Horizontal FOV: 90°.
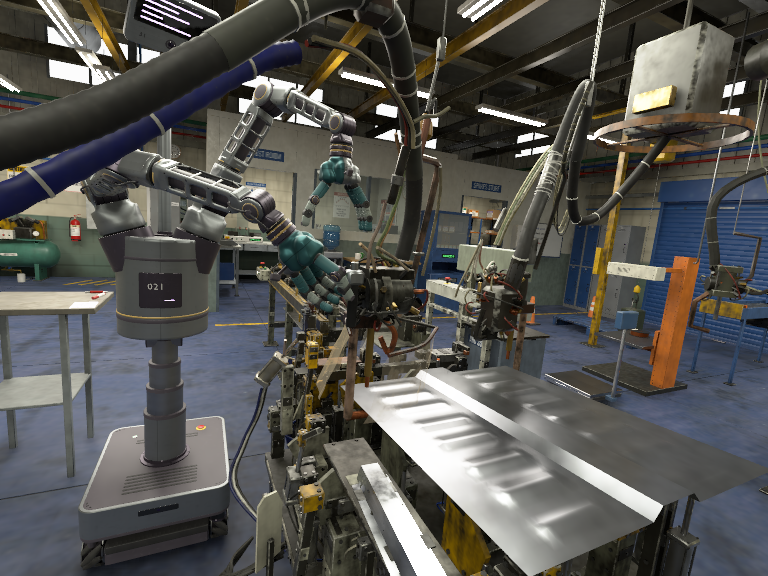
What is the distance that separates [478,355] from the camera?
2.700 meters

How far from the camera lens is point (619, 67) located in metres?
4.741

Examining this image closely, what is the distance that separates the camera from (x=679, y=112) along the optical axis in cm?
202.8

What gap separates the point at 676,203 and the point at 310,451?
791.6cm

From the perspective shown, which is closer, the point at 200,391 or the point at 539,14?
the point at 200,391

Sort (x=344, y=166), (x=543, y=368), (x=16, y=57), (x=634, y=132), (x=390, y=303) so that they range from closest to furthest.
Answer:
(x=390, y=303) → (x=344, y=166) → (x=634, y=132) → (x=543, y=368) → (x=16, y=57)

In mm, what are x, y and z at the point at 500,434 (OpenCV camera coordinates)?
(370, 465, 1218)

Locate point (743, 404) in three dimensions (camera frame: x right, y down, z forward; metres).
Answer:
(3.452, 1.119, 3.688)

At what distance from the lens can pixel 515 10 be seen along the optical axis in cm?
360.1

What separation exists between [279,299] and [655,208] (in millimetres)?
7097

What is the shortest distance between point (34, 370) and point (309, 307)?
2766 millimetres

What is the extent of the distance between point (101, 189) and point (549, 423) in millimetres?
1714

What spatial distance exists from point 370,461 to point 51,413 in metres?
2.639

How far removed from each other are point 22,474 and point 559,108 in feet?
35.012

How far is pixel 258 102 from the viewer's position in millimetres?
1571

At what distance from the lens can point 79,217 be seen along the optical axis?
7.161m

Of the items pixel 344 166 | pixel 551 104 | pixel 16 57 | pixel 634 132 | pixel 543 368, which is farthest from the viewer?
pixel 551 104

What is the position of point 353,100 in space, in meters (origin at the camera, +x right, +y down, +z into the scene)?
(-0.718, -4.415, 9.044)

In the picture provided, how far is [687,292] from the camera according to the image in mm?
3673

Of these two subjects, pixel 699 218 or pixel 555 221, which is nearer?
pixel 555 221

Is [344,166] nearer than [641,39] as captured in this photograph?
Yes

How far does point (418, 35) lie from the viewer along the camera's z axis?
15.229 feet

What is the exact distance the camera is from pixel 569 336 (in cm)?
580.5
